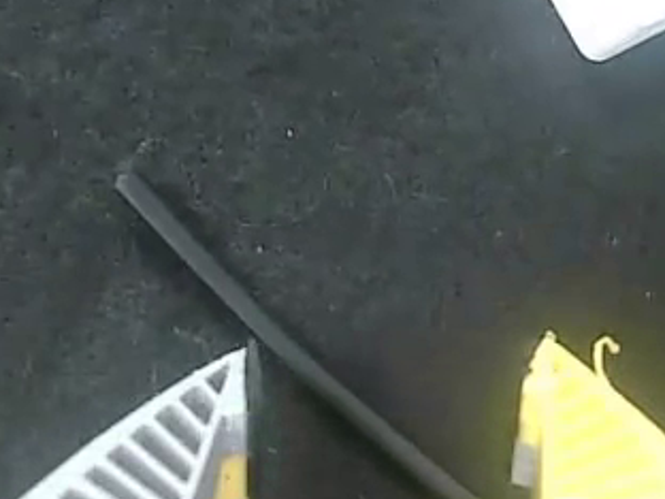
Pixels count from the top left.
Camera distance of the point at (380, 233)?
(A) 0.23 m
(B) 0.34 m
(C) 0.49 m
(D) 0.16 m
D

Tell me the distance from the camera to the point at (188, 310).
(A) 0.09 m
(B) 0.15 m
B

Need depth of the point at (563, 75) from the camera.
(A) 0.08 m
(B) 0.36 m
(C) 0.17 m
C

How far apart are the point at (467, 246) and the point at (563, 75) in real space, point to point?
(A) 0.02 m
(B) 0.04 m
B

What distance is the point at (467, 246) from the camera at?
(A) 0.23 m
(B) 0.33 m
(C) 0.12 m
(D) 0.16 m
D

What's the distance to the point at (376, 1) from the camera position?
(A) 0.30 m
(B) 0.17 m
B

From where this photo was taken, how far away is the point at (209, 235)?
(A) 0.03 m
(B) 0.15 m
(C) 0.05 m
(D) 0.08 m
B

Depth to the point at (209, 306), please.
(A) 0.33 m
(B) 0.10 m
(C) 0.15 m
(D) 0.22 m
C

